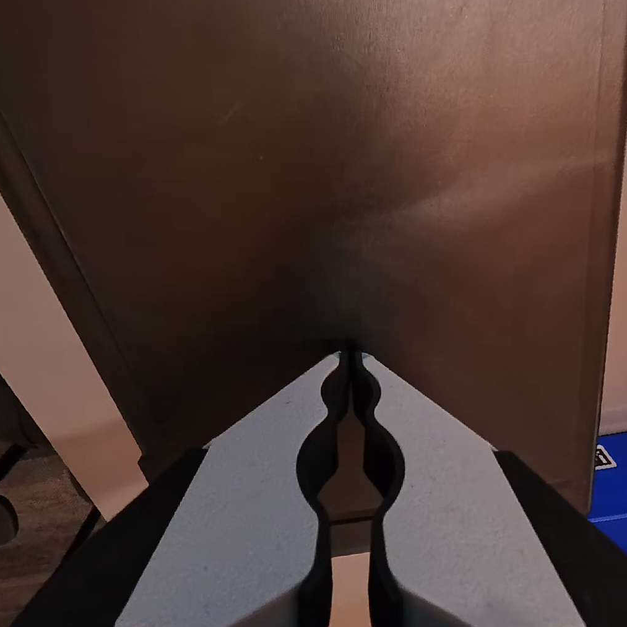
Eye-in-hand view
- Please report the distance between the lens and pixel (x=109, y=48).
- It's 12.7 cm away.
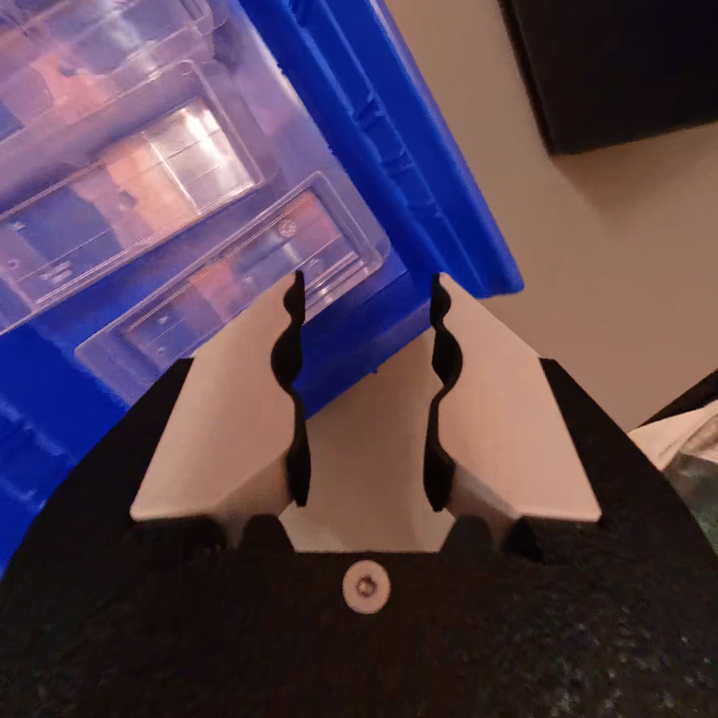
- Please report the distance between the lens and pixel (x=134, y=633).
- It's 5.1 cm away.
